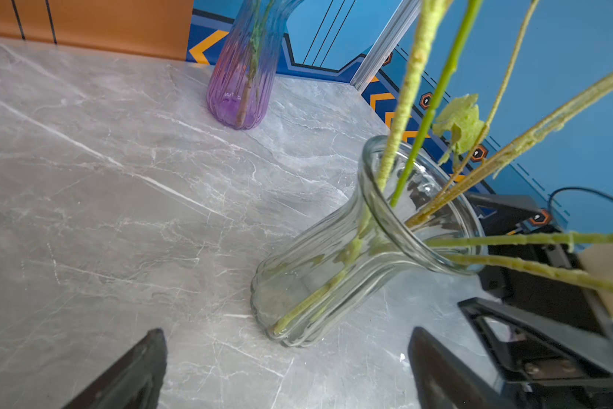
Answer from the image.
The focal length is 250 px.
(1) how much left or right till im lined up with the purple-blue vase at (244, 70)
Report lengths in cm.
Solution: That's 6.2 centimeters left.
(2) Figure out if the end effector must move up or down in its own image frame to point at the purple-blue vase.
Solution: Go up.
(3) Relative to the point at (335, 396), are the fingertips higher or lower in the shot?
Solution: The fingertips are higher in the shot.
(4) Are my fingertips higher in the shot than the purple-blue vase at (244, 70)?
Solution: No.
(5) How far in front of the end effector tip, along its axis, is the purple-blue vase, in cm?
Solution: Something like 36.2 centimeters.
